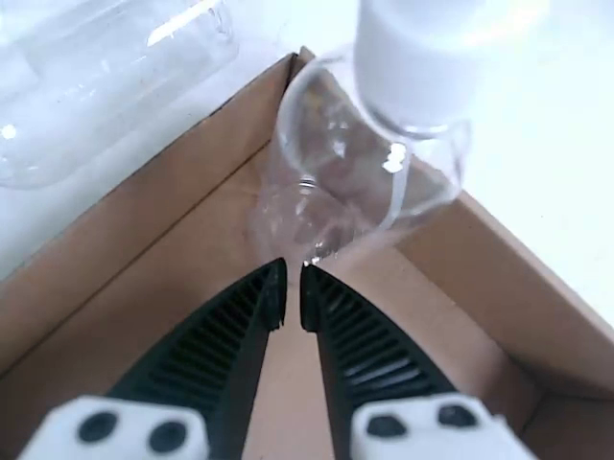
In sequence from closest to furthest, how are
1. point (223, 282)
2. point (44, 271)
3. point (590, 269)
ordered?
1. point (44, 271)
2. point (223, 282)
3. point (590, 269)

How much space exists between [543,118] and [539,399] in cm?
13.9

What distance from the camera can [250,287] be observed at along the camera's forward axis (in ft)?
0.399

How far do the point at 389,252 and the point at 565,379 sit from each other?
80 mm

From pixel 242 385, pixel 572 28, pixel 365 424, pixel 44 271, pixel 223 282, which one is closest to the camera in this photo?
pixel 365 424

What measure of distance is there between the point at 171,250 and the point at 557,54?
0.233m

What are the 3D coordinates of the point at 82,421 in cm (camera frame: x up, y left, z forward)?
(-3.2, 3.9, 7.2)

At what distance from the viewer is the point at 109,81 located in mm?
183

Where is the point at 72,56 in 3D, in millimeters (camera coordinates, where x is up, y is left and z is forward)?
(74, 103, 184)

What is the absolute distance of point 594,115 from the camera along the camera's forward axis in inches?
9.23

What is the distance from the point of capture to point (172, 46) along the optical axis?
196 mm

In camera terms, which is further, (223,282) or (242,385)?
(223,282)

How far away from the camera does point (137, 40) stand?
19.3 cm

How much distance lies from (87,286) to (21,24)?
123 millimetres

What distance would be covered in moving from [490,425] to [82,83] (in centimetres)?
19.0

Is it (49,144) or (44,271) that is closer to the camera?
(44,271)

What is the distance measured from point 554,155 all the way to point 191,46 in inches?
7.25

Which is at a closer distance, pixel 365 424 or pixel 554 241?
pixel 365 424

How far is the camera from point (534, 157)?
21.7cm

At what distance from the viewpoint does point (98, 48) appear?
18.8 cm

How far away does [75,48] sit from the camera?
18.5cm

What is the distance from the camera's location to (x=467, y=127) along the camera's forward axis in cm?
21.4

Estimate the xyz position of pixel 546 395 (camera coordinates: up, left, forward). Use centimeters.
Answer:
(-6.7, -9.4, 17.6)
